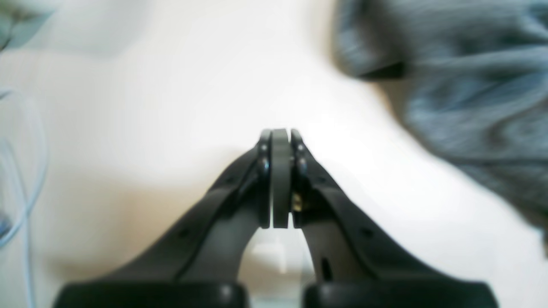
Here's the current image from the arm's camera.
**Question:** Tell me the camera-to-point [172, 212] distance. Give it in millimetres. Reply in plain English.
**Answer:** Along the camera's viewing axis, point [172, 212] is 169 mm out.

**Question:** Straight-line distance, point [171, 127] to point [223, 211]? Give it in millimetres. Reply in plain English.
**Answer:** The vector from point [171, 127] to point [223, 211] has a length of 135 mm.

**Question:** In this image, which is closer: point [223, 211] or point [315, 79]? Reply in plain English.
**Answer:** Of point [223, 211] and point [315, 79], nearest the camera position is point [223, 211].

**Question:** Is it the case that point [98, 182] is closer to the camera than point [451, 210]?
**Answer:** no

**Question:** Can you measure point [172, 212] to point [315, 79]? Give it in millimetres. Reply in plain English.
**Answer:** Point [315, 79] lies at a distance from point [172, 212] of about 146 mm.

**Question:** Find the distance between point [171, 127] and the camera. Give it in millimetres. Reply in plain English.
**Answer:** The z-distance from the camera to point [171, 127] is 182 mm.

